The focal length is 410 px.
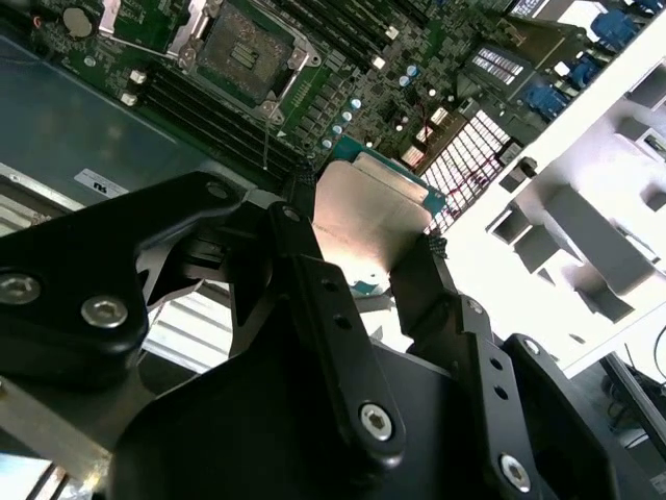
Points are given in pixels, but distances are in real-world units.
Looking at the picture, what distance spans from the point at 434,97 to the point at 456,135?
0.041m

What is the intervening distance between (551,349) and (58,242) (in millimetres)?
566

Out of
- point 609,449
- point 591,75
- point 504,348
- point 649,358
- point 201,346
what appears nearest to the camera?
point 609,449

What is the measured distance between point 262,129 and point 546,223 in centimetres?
29.0

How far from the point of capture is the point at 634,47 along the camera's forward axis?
0.176 metres

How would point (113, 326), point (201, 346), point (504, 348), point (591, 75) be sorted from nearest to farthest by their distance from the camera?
point (113, 326) → point (504, 348) → point (591, 75) → point (201, 346)

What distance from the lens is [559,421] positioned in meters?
0.092

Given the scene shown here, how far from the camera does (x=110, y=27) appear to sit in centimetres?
26.6

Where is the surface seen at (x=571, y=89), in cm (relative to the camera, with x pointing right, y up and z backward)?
(12.8, 8.4, -21.7)

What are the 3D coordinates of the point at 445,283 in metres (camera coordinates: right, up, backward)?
(0.035, -0.011, -0.127)

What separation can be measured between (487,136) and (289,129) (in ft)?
0.529

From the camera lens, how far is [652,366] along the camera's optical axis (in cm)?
155.9

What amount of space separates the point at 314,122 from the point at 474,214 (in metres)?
0.174

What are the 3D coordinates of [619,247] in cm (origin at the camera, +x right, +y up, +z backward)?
(21.5, 0.1, -30.5)

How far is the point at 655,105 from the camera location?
30.9cm

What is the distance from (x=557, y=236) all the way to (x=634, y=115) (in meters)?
0.124

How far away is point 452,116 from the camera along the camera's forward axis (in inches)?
12.82

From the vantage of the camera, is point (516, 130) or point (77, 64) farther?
point (77, 64)

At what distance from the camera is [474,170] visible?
0.836 feet

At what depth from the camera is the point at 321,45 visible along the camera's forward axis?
31.3cm

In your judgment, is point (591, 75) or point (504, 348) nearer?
point (504, 348)

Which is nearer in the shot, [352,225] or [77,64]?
[352,225]

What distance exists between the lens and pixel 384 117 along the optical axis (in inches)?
13.41
